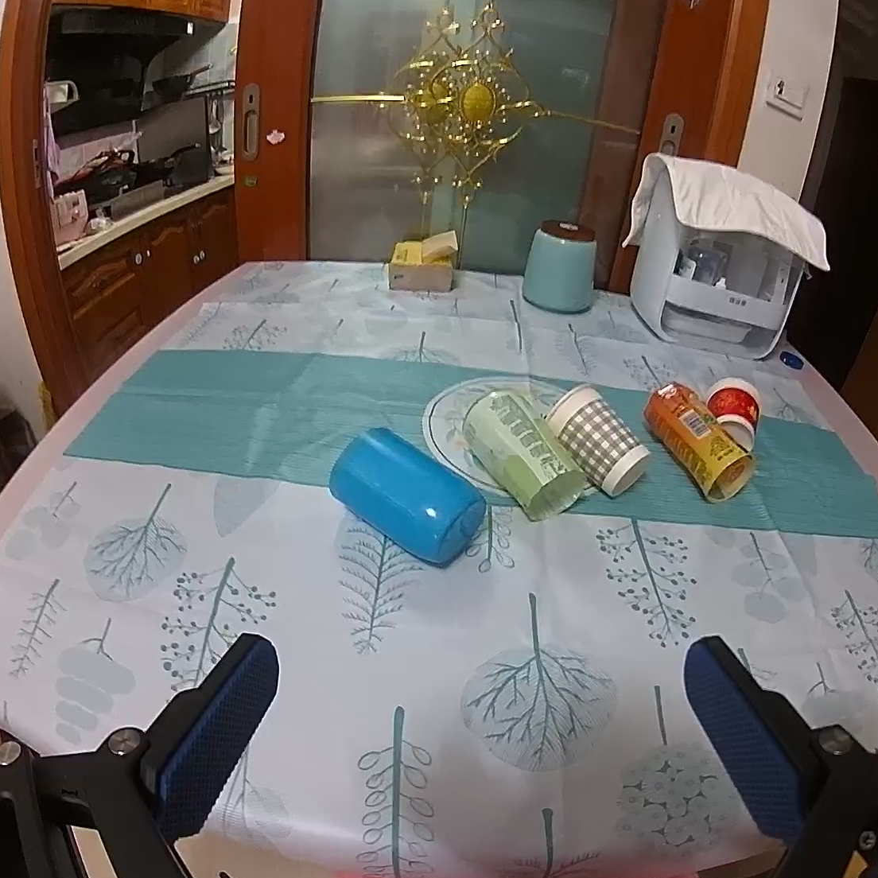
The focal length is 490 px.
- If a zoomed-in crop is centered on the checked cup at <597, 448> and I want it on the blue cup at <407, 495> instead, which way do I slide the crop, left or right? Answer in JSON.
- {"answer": "left"}
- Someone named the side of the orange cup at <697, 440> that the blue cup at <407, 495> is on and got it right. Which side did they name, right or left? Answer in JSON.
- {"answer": "left"}
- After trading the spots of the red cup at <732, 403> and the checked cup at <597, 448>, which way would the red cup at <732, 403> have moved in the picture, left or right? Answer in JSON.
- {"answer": "left"}
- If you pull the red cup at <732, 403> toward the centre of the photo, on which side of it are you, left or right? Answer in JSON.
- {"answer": "left"}
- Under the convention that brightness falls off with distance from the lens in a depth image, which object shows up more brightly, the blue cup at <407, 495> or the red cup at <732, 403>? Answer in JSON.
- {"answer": "the blue cup"}
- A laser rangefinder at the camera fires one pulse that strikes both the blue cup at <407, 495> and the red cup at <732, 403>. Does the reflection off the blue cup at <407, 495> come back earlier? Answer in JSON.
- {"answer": "yes"}
